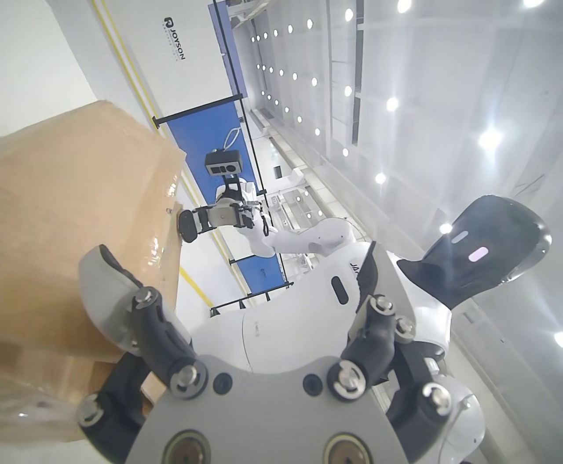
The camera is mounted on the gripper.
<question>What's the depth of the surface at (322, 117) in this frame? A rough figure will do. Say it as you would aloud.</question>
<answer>Nineteen feet.</answer>
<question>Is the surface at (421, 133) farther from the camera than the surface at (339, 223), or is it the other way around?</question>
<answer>The surface at (421, 133).</answer>
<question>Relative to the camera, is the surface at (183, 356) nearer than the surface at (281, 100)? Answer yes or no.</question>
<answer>Yes.</answer>
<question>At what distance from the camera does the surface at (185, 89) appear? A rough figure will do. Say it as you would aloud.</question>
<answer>Eight feet.</answer>
